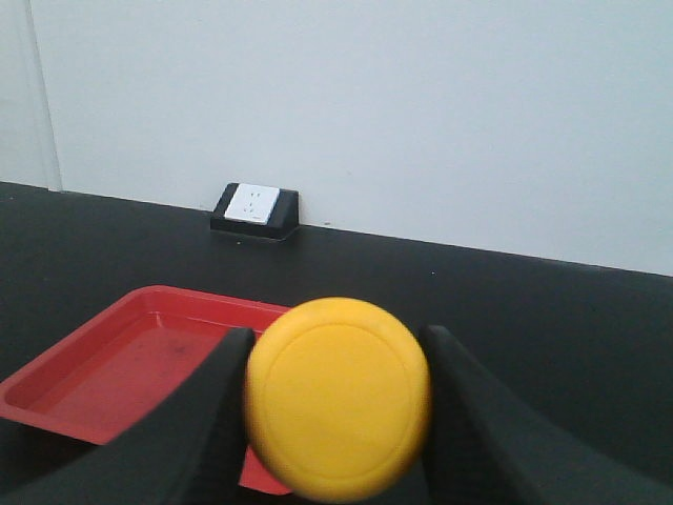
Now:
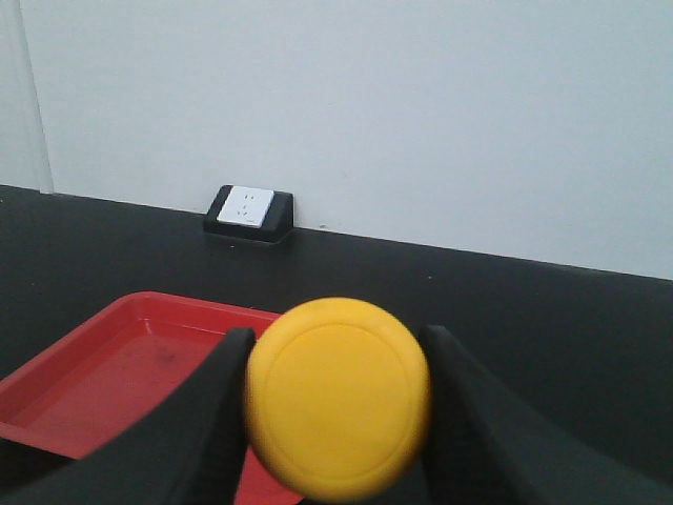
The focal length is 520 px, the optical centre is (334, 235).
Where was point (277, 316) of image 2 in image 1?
[281, 312]
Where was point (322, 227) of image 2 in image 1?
[327, 224]
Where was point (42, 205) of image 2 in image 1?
[51, 203]
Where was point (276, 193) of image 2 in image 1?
[281, 190]
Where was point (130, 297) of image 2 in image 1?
[141, 290]
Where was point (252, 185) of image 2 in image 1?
[258, 183]
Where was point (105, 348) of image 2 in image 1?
[118, 340]
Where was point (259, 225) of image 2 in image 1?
[265, 222]
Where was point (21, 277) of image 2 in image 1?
[33, 271]
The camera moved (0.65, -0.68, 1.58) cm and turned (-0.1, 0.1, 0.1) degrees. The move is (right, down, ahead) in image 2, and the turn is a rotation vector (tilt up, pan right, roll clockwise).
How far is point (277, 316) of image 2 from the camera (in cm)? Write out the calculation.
Match in image 1: (281, 312)
Lens distortion: small
Without the rotation = (281, 312) rotated by (0.1, -0.1, -0.1) degrees = (280, 311)
Shift in y = 311 - 316 = -5 px, too small to triangulate
Depth ≈ 64.9 cm
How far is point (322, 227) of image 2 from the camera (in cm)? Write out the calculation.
Match in image 1: (327, 224)
Lens distortion: small
Without the rotation = (327, 224) rotated by (0.1, -0.1, -0.1) degrees = (326, 223)
Shift in x = 326 - 322 = 4 px, too small to triangulate
Depth ≈ 100.1 cm
